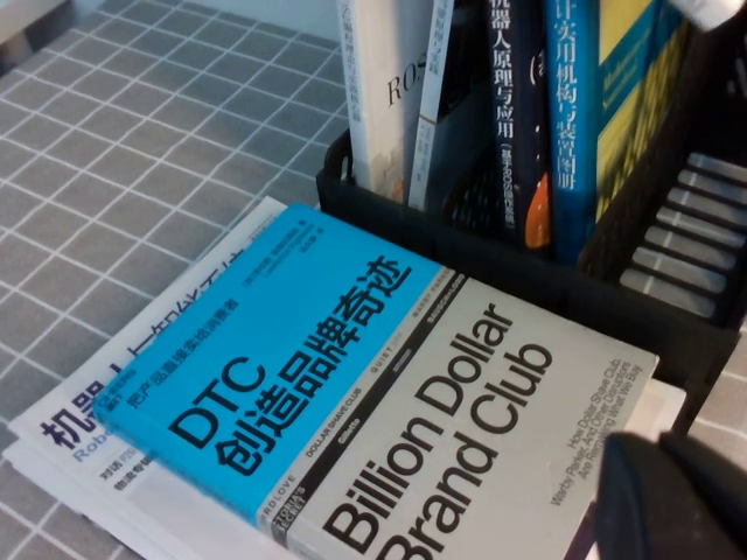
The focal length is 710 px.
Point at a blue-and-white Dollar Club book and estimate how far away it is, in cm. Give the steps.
Location: (371, 403)
Opposite edges: (173, 325), (589, 503)
Size in the image = √((589 − 173)² + (503 − 325)²) = 452 px
True size ≈ 23.4 cm
Distance = focal length × true size / size in the image = 710 × 23.4 / 452 = 36.8 cm
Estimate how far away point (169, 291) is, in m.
0.445
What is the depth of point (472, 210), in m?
0.446
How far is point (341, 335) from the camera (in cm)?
38.5
